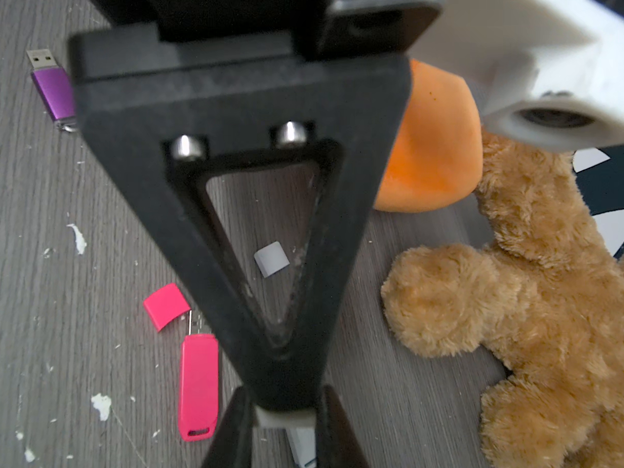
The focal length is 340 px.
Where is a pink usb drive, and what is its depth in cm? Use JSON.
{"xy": [198, 364], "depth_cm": 17.2}
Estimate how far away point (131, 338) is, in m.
0.171
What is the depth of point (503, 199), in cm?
24.6
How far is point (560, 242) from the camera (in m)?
0.237
